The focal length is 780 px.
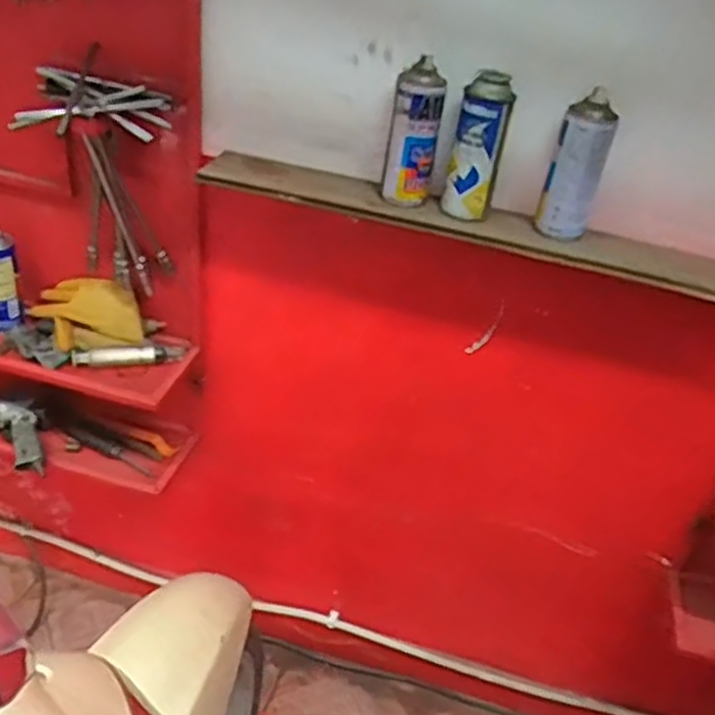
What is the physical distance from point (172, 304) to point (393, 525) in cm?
58.7

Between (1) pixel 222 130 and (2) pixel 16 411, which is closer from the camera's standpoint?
(1) pixel 222 130

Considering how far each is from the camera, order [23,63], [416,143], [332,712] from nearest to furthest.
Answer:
[416,143]
[23,63]
[332,712]

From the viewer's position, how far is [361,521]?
149.7 cm

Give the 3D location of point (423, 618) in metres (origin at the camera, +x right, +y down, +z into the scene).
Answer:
(0.133, 0.529, 1.577)

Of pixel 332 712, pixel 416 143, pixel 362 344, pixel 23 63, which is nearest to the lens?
pixel 416 143

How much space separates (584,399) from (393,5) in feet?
2.099

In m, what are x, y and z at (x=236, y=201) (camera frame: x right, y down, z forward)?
(-0.177, -0.229, 1.147)

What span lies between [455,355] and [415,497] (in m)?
0.325

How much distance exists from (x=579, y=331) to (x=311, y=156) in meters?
0.457

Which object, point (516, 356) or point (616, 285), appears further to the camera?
point (516, 356)

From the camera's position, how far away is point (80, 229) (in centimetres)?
124.8

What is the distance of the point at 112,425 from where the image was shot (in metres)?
1.375

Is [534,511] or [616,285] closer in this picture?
[616,285]

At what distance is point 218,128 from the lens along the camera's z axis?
1.133 meters

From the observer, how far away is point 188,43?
3.398ft

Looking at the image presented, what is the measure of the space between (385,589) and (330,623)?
0.508 feet

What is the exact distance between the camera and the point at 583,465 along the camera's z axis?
4.264 feet

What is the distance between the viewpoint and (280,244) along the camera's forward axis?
46.18 inches

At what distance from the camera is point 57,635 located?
167.9cm

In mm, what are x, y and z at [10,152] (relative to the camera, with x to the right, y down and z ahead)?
(-524, -310, 1181)

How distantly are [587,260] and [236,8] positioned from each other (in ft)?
1.850

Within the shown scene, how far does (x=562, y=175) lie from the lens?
3.139 feet
